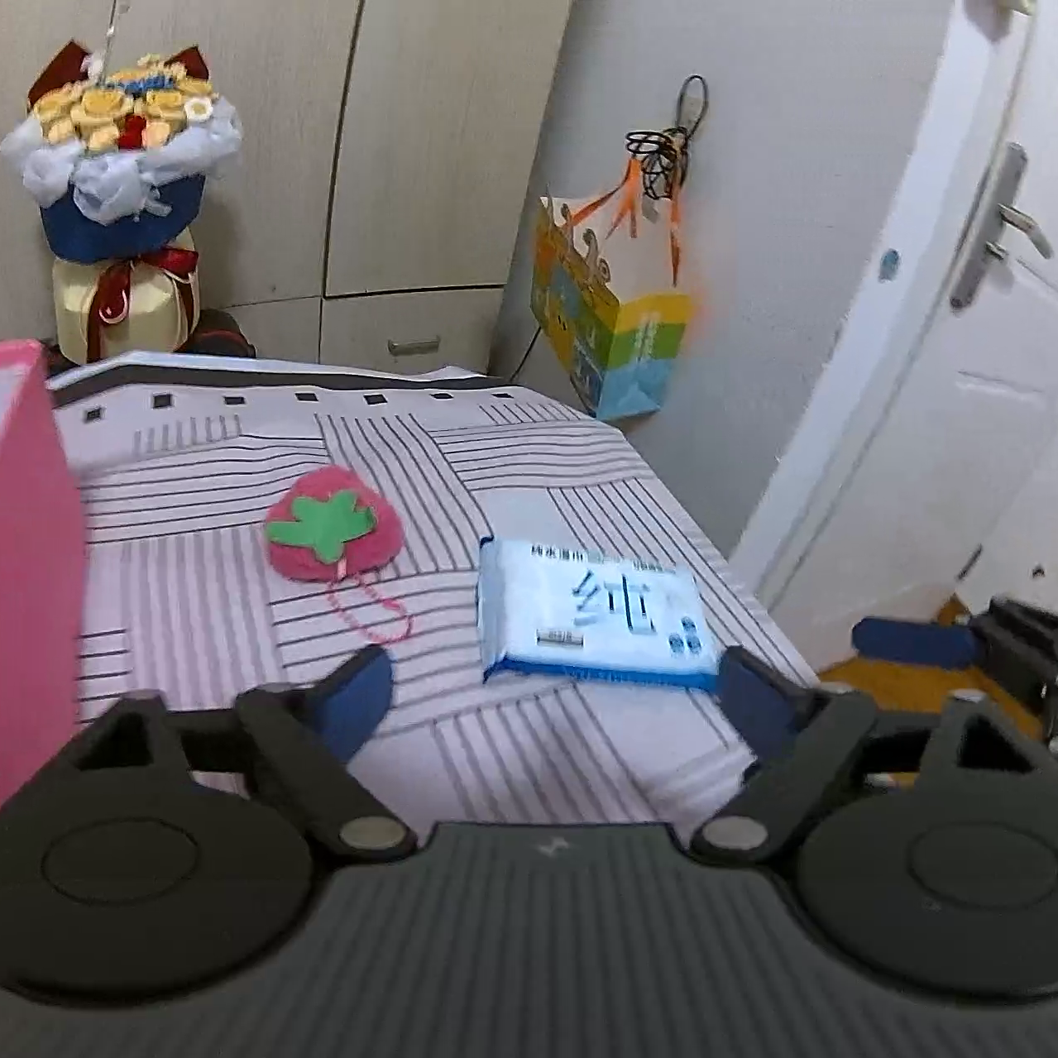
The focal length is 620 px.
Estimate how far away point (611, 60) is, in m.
0.78
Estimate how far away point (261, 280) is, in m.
0.84
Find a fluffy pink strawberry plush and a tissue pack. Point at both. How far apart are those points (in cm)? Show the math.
Fluffy pink strawberry plush: at (371, 550), depth ≈ 28.5 cm
Tissue pack: at (554, 610), depth ≈ 29.2 cm
Offset across the image ≈ 9.2 cm
Depth offset = 29.2 - 28.5 = 0.7 cm
Straight-line distance = √(offset across the image² + depth offset²) = √(9.2² + 0.7²) = 9.2 cm
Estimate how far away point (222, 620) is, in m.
0.25
